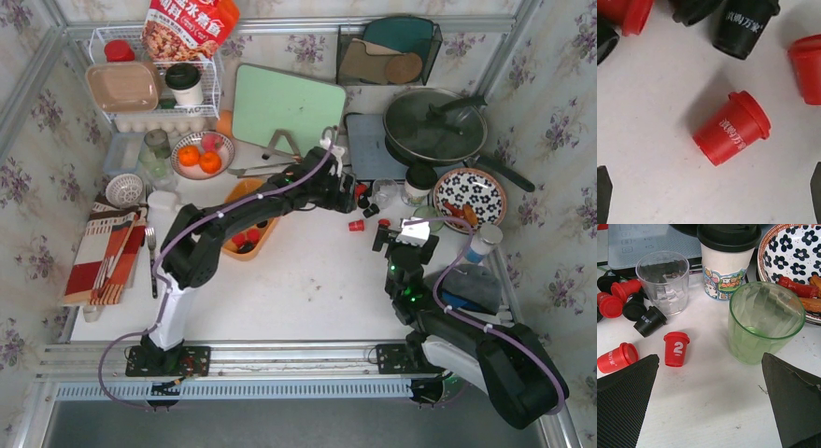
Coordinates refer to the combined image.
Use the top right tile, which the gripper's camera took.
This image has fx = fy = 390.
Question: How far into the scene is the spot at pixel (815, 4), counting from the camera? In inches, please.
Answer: 11.3 in

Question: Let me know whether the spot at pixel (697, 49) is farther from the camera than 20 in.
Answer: no

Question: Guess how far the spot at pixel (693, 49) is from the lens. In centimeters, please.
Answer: 25.2 cm

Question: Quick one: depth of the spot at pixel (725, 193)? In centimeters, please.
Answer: 26.0 cm

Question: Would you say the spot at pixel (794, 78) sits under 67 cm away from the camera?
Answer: yes

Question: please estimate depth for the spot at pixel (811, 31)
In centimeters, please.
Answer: 28.5 cm

